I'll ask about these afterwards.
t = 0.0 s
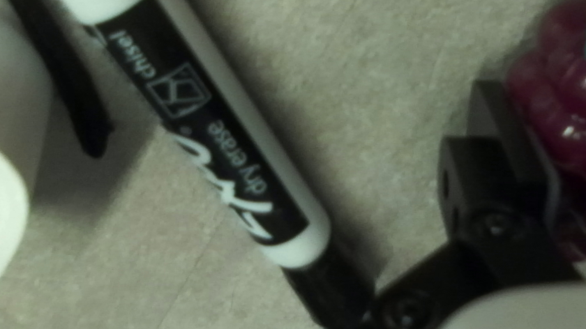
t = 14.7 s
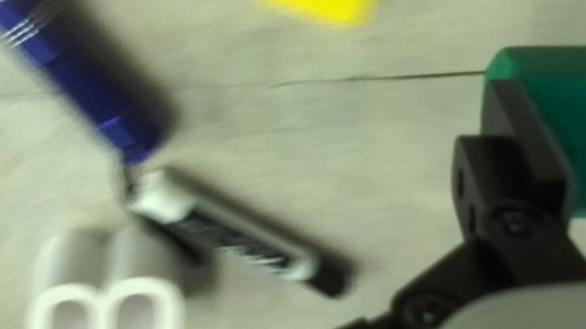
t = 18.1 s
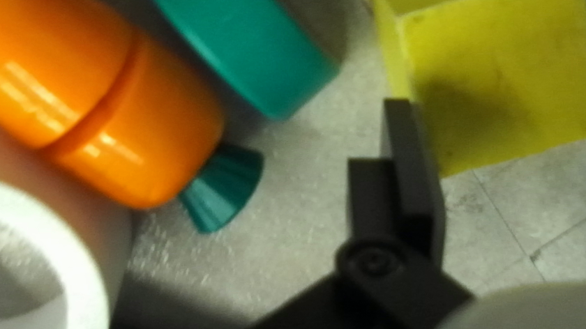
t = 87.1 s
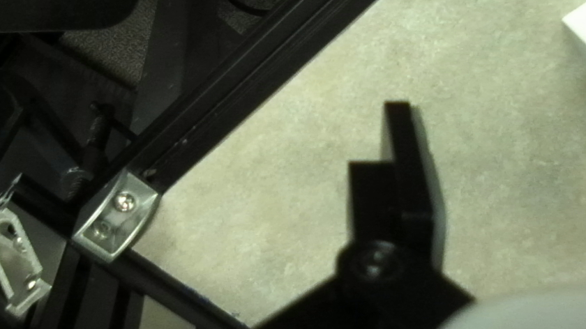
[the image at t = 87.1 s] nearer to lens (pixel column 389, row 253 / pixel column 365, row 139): pixel column 389, row 253
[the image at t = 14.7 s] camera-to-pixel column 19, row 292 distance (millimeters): 367
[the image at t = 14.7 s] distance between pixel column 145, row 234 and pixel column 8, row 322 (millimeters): 86
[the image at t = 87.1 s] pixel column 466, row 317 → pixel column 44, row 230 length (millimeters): 271
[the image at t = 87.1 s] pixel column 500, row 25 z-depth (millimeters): 280
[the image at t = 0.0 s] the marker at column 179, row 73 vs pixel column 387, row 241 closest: marker at column 179, row 73
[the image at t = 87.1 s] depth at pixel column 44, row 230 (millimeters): 323
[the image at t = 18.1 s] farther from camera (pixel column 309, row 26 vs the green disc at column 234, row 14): pixel column 309, row 26
